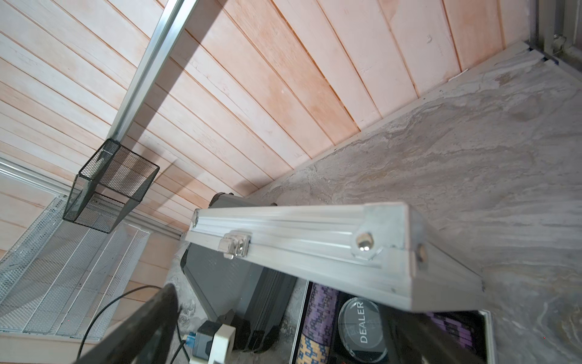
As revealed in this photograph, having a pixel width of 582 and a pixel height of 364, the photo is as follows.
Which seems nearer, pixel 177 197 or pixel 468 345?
pixel 468 345

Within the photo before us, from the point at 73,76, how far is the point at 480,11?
73.2 cm

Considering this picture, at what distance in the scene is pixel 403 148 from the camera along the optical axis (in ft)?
1.154

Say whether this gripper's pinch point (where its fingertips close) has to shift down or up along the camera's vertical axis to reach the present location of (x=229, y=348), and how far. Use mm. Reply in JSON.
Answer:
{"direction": "down", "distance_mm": 157}

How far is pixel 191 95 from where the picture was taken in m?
0.448

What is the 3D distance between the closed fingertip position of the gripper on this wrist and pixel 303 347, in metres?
0.221

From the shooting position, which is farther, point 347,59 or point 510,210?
point 347,59

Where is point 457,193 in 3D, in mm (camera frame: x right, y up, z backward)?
(233, -17, -266)

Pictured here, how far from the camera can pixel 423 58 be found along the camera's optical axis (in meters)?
0.338

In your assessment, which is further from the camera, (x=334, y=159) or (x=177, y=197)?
(x=177, y=197)

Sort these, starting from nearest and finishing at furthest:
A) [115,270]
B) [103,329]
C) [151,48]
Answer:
[151,48] → [103,329] → [115,270]

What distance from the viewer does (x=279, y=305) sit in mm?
342

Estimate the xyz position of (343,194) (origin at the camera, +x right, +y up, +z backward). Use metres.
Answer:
(0.125, -0.027, -0.398)

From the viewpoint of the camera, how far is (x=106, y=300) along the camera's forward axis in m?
0.674

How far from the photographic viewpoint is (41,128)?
52.8cm

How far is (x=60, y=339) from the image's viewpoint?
0.579 metres

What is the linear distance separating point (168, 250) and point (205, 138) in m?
0.586

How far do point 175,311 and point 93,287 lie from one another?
33.29 inches

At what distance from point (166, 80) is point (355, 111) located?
0.400 m

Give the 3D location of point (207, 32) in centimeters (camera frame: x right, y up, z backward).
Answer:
(-12.7, 24.2, -35.7)

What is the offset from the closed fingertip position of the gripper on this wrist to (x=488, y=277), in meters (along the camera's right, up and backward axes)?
(0.220, -0.045, -0.118)

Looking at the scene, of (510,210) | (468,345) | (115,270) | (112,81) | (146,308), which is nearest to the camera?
(146,308)

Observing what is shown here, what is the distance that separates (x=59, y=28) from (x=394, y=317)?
0.606 meters

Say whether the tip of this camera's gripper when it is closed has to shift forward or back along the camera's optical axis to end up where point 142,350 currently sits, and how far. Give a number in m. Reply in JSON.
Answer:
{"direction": "back", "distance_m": 0.023}

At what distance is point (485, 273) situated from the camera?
21.6 centimetres

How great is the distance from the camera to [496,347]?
18.0 centimetres

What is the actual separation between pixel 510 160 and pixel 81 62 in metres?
0.716
